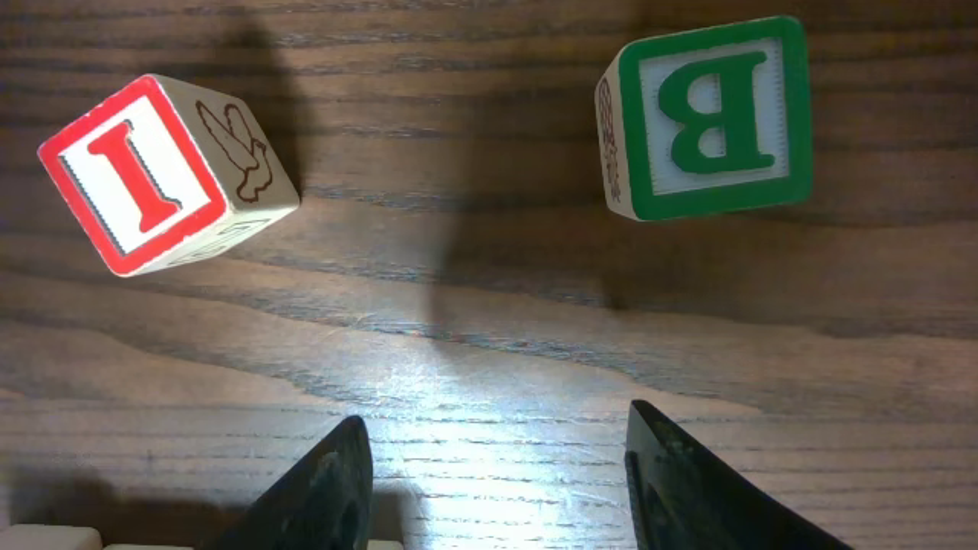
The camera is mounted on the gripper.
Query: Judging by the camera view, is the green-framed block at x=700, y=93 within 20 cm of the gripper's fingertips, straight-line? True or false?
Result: true
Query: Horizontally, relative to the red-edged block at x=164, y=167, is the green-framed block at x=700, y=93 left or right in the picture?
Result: right
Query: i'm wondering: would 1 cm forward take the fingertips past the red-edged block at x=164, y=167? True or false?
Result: false
